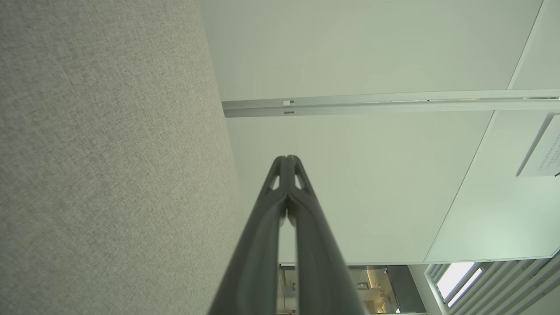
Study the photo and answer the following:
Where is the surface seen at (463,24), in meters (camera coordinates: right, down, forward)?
(0.520, -0.354, 0.583)

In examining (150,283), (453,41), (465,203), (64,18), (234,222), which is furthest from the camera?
(465,203)

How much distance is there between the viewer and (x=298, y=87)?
0.704 m

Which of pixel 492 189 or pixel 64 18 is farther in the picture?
pixel 492 189

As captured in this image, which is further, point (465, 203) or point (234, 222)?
point (465, 203)

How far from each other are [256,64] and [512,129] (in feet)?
3.160

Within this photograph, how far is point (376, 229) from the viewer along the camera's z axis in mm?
1047

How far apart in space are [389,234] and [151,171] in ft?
3.824

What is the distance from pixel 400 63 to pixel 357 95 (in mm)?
154

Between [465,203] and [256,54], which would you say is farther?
[465,203]

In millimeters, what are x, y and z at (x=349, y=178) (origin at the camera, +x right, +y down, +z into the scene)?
(290, 123, 896)

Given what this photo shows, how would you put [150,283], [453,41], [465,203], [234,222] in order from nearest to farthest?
[150,283], [234,222], [453,41], [465,203]

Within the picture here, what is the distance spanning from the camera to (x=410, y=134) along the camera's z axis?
778mm

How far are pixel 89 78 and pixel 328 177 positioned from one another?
0.846 metres

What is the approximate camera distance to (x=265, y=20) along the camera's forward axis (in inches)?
24.10

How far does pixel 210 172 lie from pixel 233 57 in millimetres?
470

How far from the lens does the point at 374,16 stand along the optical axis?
1.937ft

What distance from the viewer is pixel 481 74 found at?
0.649 metres

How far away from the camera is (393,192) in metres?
0.922

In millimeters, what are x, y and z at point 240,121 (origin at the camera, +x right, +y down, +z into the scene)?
(-149, -104, 796)

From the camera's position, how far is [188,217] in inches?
10.59

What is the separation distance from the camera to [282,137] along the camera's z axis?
0.814 metres

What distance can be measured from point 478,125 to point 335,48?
599mm
